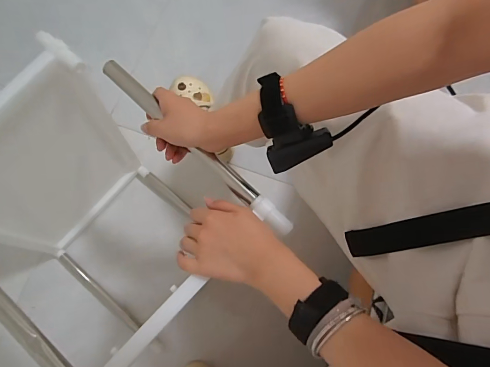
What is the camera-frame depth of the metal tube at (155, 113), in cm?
42.5
